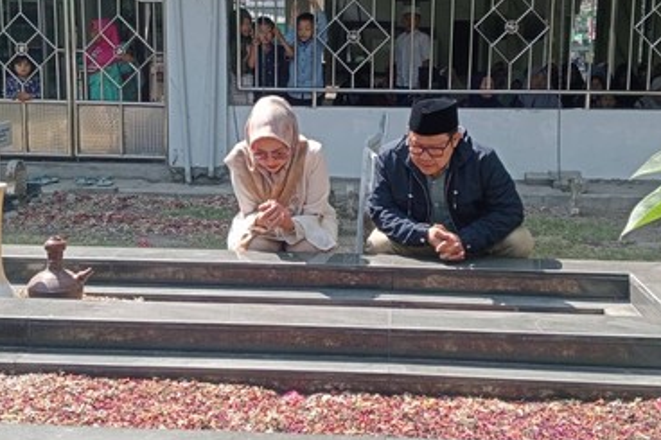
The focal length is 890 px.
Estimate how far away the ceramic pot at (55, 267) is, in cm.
400.4
